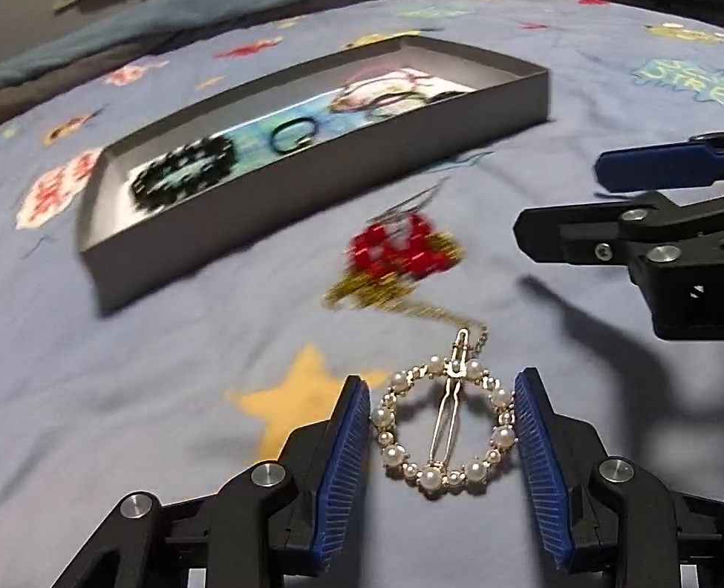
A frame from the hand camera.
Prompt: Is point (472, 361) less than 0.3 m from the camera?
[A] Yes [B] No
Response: [A]

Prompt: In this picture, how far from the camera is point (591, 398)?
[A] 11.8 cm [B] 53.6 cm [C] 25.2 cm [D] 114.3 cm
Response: [A]

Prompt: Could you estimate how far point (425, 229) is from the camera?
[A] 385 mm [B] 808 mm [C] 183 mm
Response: [C]

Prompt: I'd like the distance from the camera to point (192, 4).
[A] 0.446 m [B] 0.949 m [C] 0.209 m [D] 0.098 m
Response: [B]

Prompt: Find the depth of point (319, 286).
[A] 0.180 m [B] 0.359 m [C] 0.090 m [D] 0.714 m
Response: [A]

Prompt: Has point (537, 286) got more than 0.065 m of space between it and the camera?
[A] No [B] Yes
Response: [B]

